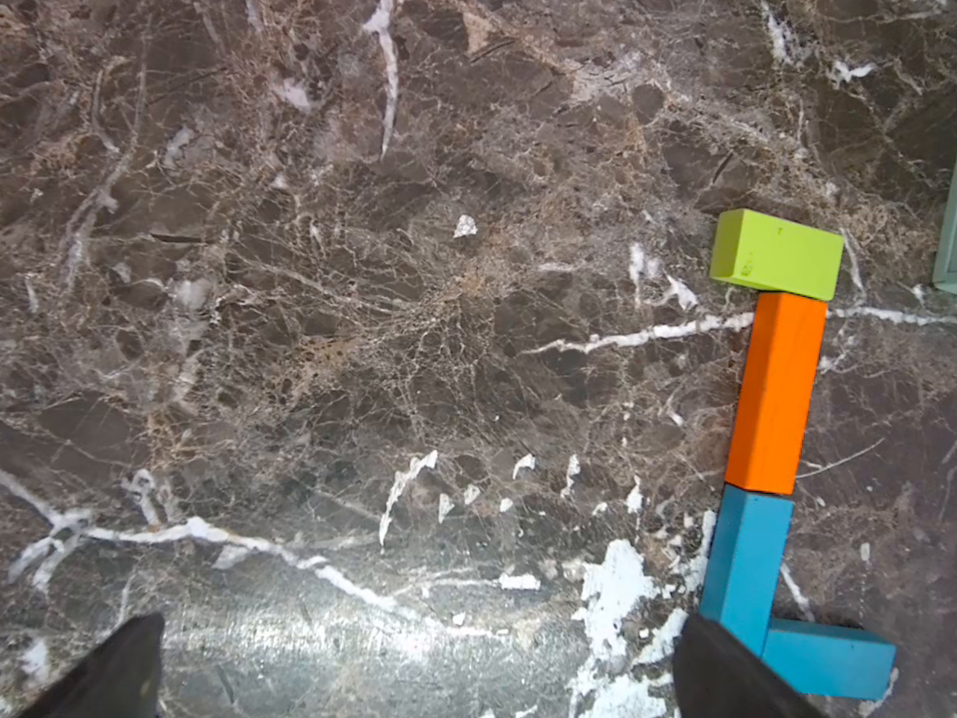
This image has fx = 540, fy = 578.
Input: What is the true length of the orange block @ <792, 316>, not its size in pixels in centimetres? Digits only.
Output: 9.0
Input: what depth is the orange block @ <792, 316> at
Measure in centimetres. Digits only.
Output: 25.6
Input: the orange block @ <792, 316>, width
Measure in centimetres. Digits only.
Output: 3.3
